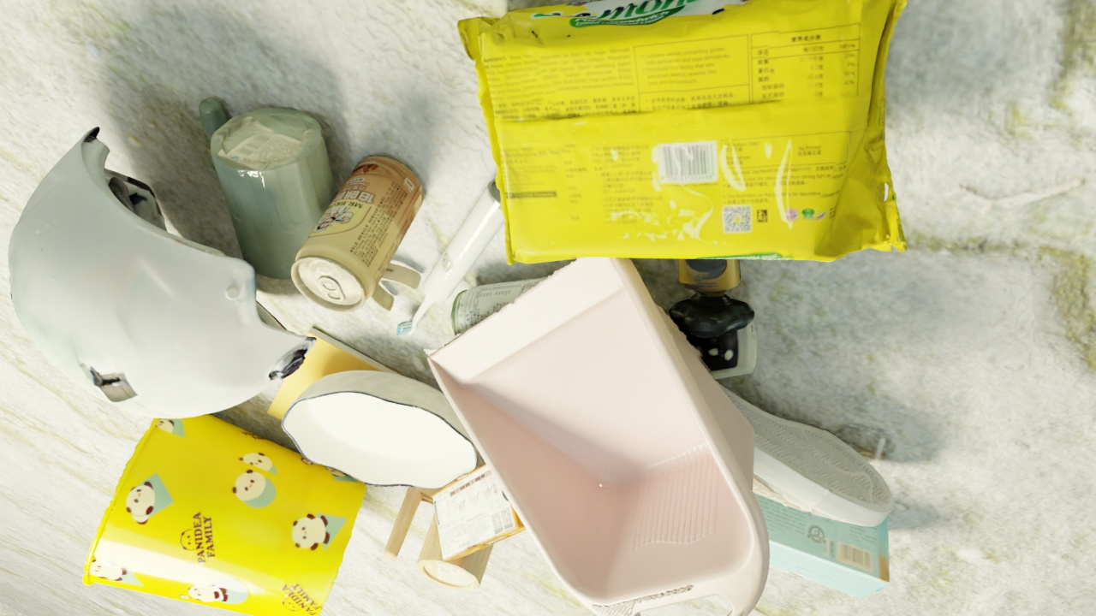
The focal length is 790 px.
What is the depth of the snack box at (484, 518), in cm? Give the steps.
Edges: (441, 557), (517, 515)
True size ≈ 9.2 cm
Size in pixels = sqrt((517 - 441)^2 + (557 - 515)^2) = 87 px
Distance from the camera = focal length * true size / size in pixels = 790 * 9.2 / 87 = 83.5 cm
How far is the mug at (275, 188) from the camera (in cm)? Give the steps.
Edges: (217, 98), (262, 276)
True size ≈ 14.1 cm
Size in pixels = sqrt((262 - 217)^2 + (276 - 98)^2) = 184 px
Distance from the camera = focal length * true size / size in pixels = 790 * 14.1 / 184 = 60.5 cm
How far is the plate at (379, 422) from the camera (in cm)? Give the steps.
Edges: (283, 429), (472, 444)
True size ≈ 20.3 cm
Size in pixels = sqrt((472 - 283)^2 + (444 - 429)^2) = 190 px
Distance from the camera = focal length * true size / size in pixels = 790 * 20.3 / 190 = 84.4 cm
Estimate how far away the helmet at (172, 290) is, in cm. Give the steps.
Edges: (33, 193), (258, 395)
True size ≈ 24.1 cm
Size in pixels = sqrt((258 - 33)^2 + (395 - 193)^2) = 302 px
Distance from the camera = focal length * true size / size in pixels = 790 * 24.1 / 302 = 63.0 cm
